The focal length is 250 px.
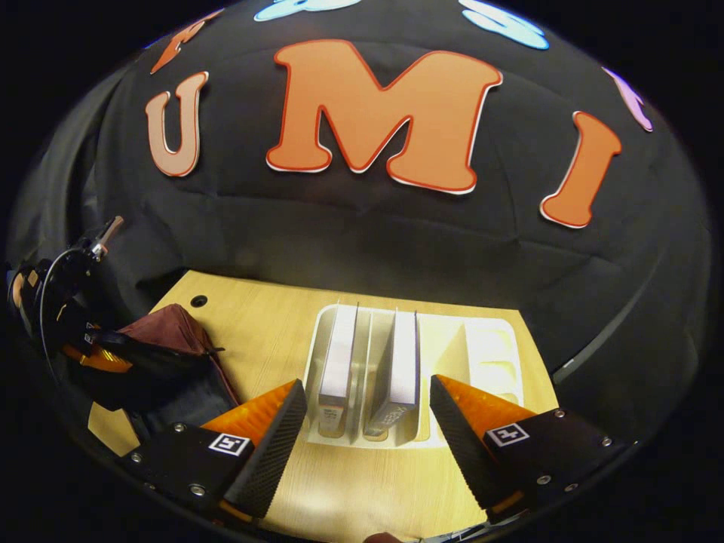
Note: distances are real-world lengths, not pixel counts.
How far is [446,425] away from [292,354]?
17.81 inches

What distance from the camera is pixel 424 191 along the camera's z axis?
397 mm

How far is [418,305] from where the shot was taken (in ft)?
2.145

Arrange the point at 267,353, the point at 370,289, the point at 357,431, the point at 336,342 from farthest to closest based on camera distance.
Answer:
the point at 370,289
the point at 267,353
the point at 357,431
the point at 336,342

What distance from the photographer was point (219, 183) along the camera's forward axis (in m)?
0.418

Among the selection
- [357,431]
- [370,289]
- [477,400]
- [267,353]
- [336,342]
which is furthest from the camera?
[370,289]

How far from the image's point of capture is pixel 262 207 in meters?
0.459

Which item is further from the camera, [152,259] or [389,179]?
[152,259]

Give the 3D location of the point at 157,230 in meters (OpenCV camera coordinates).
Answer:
(-0.652, -0.156, 0.563)

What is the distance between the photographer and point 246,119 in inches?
12.15

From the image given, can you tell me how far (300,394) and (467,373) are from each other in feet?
0.994

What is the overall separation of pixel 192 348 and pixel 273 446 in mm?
419

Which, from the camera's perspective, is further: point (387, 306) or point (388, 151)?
point (387, 306)

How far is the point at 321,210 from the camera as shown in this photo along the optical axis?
1.487 feet

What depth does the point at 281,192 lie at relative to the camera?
16.80 inches

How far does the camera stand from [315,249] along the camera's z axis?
0.543 m

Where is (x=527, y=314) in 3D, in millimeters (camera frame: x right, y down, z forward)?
(548, 158, 656)

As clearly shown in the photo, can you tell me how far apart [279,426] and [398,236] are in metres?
0.449

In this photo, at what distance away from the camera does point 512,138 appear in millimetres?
284

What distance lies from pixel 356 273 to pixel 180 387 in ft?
1.657

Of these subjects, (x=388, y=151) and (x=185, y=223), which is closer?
(x=388, y=151)

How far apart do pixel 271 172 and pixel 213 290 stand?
46.1cm

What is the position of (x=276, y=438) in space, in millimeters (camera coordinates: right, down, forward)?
(-38, 84, 78)
